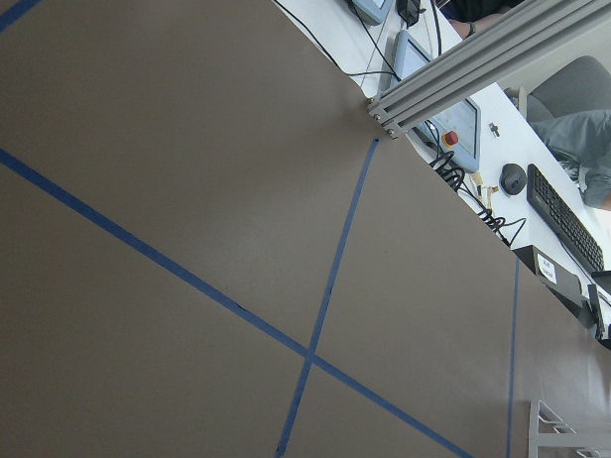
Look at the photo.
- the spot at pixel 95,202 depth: 38.5 cm
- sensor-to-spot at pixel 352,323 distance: 53.9 cm
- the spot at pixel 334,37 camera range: 87.8 cm
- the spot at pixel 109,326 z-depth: 36.3 cm
